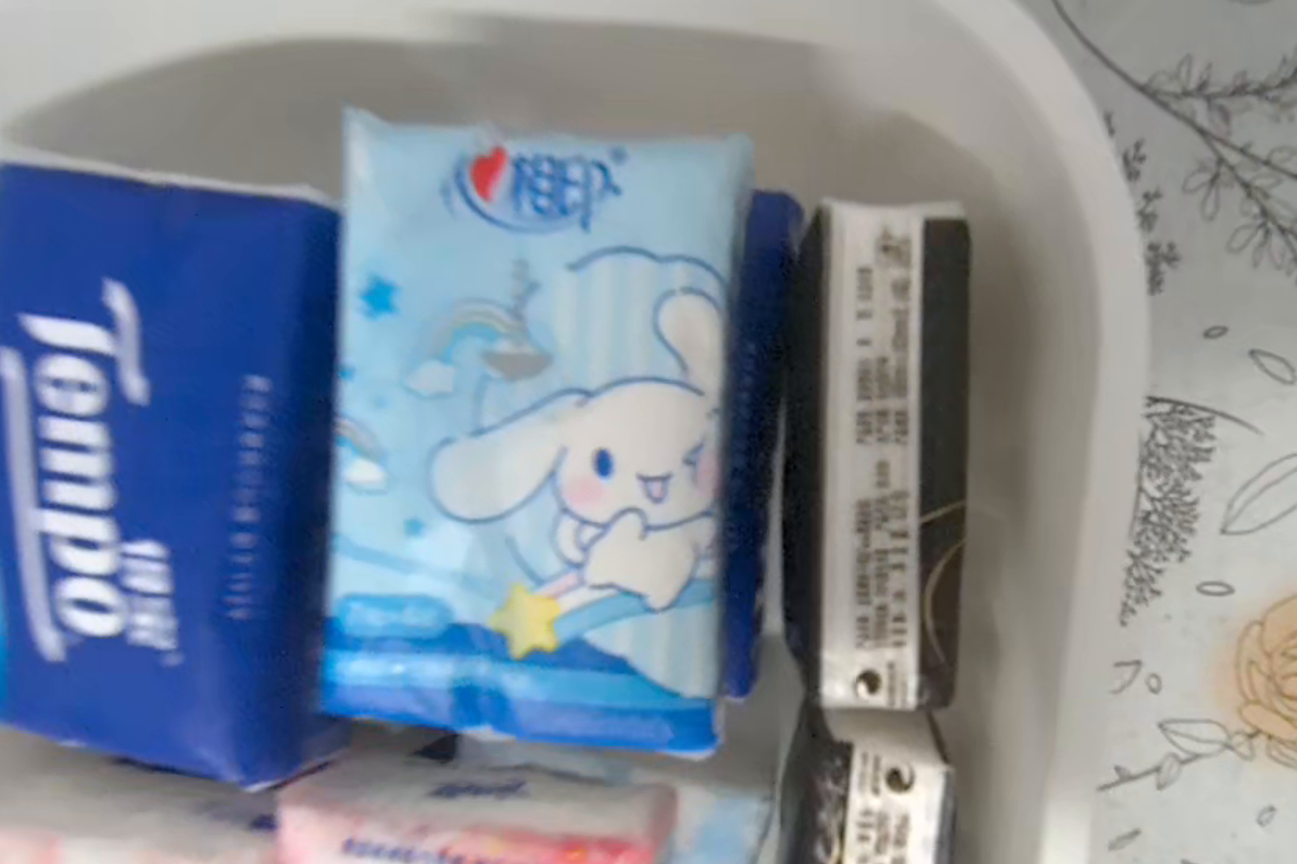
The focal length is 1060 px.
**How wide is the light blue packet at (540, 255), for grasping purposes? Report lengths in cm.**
About 4.8 cm.

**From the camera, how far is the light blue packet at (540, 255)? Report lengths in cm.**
12.7 cm from the camera.

